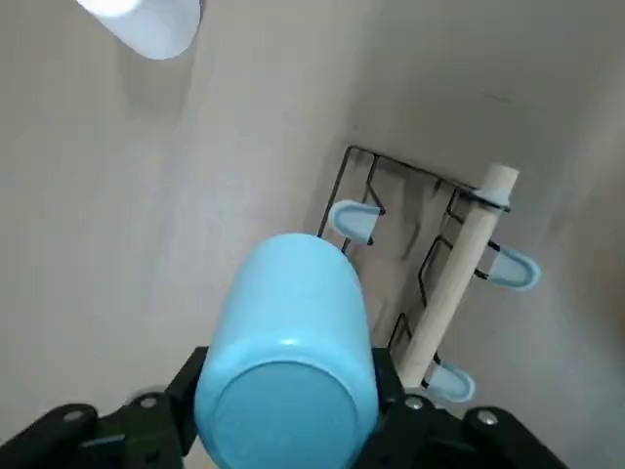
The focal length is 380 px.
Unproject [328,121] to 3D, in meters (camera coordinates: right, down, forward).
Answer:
(0.013, -0.106, 0.340)

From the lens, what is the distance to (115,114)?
0.342m

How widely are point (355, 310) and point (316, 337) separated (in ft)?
0.107

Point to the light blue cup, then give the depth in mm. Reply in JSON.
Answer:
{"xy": [288, 362], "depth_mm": 107}

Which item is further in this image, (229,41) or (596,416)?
(596,416)

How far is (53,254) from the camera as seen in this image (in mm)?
374

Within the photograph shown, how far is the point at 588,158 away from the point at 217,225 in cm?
34.9

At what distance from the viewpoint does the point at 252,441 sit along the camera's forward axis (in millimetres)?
112

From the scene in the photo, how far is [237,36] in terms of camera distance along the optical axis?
32.5 centimetres

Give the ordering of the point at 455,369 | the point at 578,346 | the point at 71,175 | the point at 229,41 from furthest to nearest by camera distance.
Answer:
the point at 578,346 → the point at 71,175 → the point at 229,41 → the point at 455,369

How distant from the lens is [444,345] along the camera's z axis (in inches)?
15.27

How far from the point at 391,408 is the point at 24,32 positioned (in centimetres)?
41.8

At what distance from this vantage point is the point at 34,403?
0.414 meters

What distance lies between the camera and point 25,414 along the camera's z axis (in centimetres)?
41.8

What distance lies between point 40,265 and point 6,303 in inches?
2.33

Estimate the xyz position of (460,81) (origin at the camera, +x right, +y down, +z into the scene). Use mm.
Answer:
(128, -139, 330)

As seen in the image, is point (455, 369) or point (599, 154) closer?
point (455, 369)

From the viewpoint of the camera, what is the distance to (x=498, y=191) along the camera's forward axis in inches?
6.90
